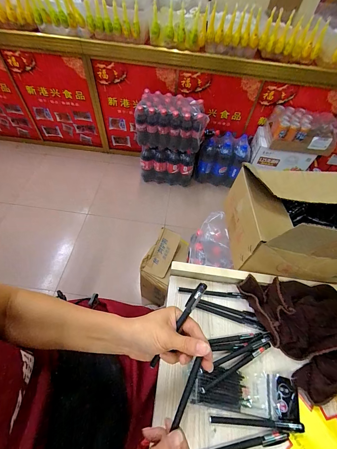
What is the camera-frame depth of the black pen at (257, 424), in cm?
33.2
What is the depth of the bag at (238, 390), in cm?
35.3
